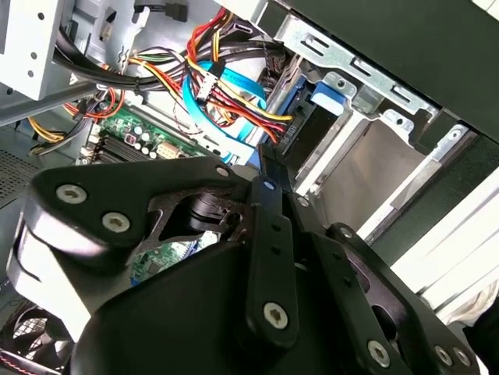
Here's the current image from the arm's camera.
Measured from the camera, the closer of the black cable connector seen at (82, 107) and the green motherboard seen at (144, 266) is the black cable connector.
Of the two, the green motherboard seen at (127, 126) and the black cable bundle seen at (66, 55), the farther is the green motherboard.
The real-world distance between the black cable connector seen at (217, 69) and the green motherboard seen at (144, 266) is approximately 13 in.
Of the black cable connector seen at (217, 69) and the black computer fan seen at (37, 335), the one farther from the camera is the black computer fan.
